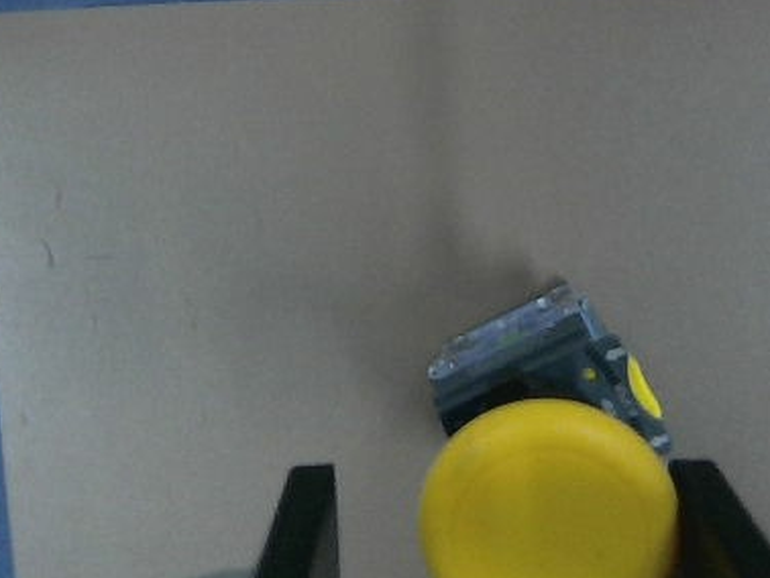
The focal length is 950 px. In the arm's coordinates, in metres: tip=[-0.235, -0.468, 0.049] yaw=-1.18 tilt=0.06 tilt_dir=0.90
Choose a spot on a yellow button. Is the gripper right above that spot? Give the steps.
Yellow button: pixel (548, 522)
Where the gripper would land: (500, 516)
Gap right in the picture ≈ 0.007 m
Gap up in the picture ≈ 0.005 m
Picture right, in the arm's axes = (cos(yaw), sin(yaw)) = (cos(-1.18), sin(-1.18)) = (0.381, -0.925)
Picture up, in the arm's axes = (-sin(yaw), cos(yaw)) = (0.925, 0.381)
Move = gap right · picture right + gap up · picture up = 0.007 · (0.381, -0.925) + 0.005 · (0.925, 0.381) = (0.007, -0.005) m
Goal = tip + move = (-0.235, -0.468) + (0.007, -0.005) = (-0.228, -0.473) m
Distance to move = √(0.007² + (-0.005)²) = 0.009 m
Lined up (within 0.02 m)? 0.009 < 0.02, so yes
